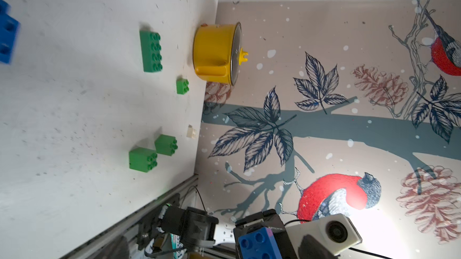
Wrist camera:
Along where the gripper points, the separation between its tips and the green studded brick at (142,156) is 22 cm.
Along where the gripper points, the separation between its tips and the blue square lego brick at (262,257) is 4 cm.
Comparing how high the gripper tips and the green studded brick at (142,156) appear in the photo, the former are lower.
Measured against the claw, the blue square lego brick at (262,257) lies right.
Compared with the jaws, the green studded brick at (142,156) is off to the left.
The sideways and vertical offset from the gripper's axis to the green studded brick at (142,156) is 13 cm to the left and 8 cm down.
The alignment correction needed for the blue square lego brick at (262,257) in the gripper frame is 5 cm to the right and 8 cm down.
